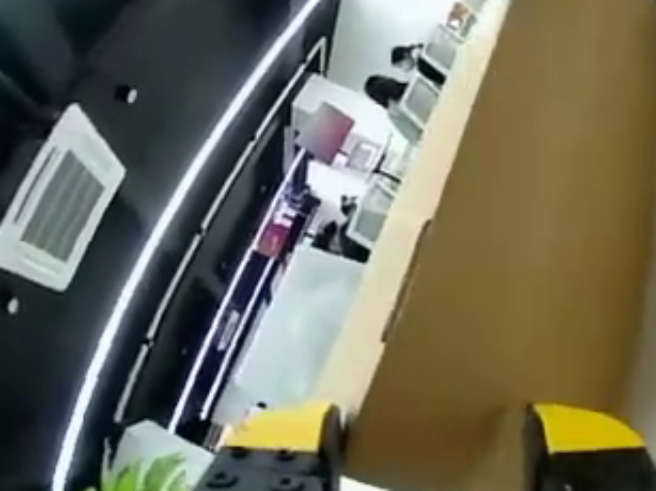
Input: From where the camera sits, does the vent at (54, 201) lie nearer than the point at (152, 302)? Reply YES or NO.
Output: YES
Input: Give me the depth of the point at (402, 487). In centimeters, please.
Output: 11.1cm
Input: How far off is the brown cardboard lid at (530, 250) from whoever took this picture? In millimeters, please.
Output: 135mm
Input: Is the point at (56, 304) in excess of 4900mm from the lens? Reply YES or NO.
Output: NO
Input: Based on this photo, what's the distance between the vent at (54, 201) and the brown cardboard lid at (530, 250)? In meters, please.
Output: 2.702m
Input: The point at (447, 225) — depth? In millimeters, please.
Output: 132mm
